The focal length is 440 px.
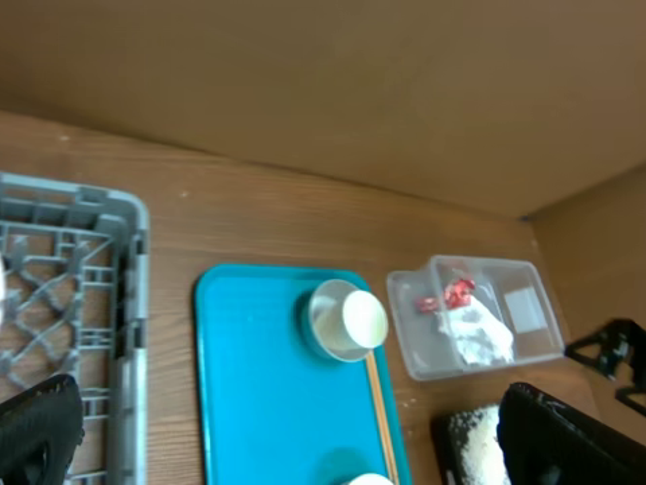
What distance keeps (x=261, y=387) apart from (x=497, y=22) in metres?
0.517

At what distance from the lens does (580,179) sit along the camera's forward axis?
97.6cm

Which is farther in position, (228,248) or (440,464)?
(440,464)

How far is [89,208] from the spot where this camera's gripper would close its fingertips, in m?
0.439

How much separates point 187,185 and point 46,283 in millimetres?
235

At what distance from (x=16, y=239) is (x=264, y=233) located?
32.9 centimetres

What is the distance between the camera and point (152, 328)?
0.512 metres

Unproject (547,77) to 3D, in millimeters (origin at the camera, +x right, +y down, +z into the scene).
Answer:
(303, -224, 613)

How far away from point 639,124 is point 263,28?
2.242 feet

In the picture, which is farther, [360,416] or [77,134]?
[360,416]

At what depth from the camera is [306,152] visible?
0.703 metres

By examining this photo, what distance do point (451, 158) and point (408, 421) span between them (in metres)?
0.453

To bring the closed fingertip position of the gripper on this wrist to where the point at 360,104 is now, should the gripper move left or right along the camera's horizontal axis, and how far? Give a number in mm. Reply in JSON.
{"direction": "right", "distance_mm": 57}

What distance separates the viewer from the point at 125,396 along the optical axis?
1.346ft

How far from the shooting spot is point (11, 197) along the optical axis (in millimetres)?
410

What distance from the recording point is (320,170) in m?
0.770

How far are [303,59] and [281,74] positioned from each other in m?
0.033

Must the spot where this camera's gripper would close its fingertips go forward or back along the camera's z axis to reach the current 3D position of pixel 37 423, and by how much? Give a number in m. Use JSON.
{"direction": "back", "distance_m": 0.020}

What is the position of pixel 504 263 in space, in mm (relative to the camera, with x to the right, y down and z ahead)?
(339, 39, 848)

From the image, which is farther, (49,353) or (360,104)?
(360,104)

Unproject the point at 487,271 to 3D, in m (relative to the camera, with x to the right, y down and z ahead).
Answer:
(0.312, 0.055, 0.856)

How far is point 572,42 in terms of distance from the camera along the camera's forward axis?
553mm

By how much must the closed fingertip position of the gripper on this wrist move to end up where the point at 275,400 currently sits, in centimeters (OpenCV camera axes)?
(-5.6, 17.3, 47.4)

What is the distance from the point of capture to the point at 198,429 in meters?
0.500

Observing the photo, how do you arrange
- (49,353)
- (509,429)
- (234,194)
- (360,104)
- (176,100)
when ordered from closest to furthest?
(509,429)
(49,353)
(176,100)
(360,104)
(234,194)

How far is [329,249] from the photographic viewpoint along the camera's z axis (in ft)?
2.399

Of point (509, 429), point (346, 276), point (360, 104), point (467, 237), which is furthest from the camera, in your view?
point (467, 237)
